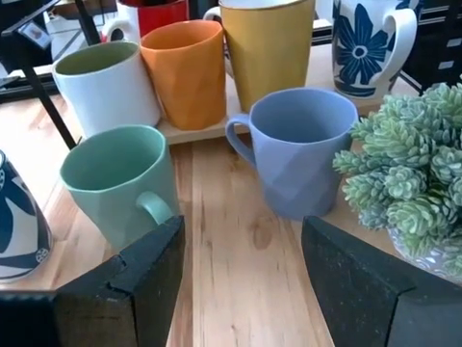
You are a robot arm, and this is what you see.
How far away from the fingertips is the green mug seen at (117, 173) in m? No need to be exact. Reply in plain English.
Answer:
Estimated at 0.22 m.
Can you tell me the distance from the gripper's fingers to the red mug seen at (128, 22) in m? No need to be exact. Reply in plain English.
Answer:
Looks like 0.36 m.
